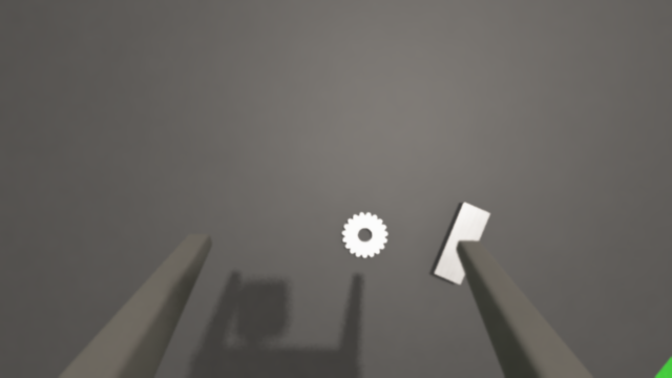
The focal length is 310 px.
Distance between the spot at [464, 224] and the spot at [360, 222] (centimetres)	8.6 centimeters
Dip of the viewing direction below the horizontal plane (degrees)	88°
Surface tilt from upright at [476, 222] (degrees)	90°
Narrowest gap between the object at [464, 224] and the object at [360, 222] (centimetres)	4.6 centimeters
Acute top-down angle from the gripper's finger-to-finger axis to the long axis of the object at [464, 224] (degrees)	68°
